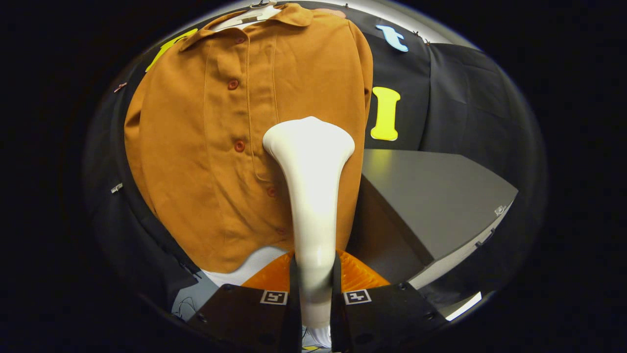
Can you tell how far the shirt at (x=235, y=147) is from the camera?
17.3 cm
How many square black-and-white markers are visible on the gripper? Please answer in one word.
Two
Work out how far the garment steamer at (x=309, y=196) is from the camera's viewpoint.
11.9 cm
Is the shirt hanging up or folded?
The shirt is hanging up.
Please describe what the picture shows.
The picture shows a gripper holding a white, flared-head device in front of an orange-brown buttoned shirt, with a dark backdrop bearing colourful letter shapes and a grey, flat-sided object to the right.
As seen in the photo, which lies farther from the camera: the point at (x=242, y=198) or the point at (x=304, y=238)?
the point at (x=242, y=198)
